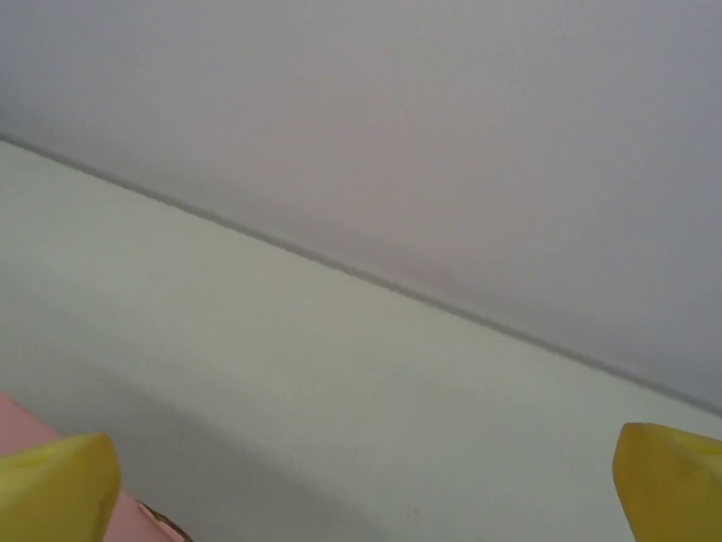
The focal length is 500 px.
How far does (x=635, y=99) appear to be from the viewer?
0.44 meters

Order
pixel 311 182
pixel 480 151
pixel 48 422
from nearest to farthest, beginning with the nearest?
pixel 48 422
pixel 480 151
pixel 311 182

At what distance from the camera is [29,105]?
66.4cm

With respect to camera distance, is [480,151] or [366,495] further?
[480,151]

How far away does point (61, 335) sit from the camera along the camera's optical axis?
45.3 centimetres

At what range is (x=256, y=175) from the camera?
0.62m

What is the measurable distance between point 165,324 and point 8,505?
45.1 cm

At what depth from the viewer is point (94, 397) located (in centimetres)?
41.3

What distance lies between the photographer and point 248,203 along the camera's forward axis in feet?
2.10

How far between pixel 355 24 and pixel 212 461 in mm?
424

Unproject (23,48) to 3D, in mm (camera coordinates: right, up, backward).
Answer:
(-433, 285, -619)

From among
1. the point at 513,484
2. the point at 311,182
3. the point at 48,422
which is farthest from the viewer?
the point at 311,182

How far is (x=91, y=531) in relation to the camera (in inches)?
3.47

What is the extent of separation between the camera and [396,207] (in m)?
0.58

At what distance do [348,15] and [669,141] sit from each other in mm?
325

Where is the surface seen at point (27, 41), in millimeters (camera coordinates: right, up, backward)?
(-424, 292, -611)

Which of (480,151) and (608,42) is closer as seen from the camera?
(608,42)

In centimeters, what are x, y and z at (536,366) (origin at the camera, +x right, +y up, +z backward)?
(20.4, -11.1, -58.0)

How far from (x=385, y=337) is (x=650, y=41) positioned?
0.37 m

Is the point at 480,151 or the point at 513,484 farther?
the point at 480,151

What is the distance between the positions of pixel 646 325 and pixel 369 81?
1.323ft

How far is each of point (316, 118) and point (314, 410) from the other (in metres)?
0.32

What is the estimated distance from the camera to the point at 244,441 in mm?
417
